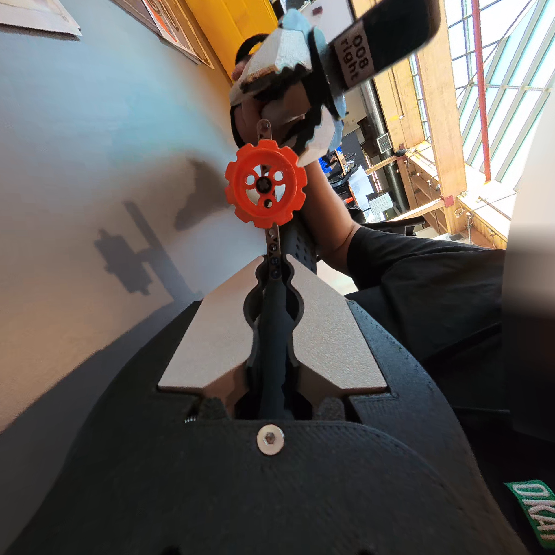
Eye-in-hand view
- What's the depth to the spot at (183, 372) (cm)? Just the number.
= 6.8
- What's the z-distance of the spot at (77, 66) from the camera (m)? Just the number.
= 0.143
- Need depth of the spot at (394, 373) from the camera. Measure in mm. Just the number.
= 67
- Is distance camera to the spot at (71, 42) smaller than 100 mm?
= No
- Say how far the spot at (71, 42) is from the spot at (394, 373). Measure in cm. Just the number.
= 25.2
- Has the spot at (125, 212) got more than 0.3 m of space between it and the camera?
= No
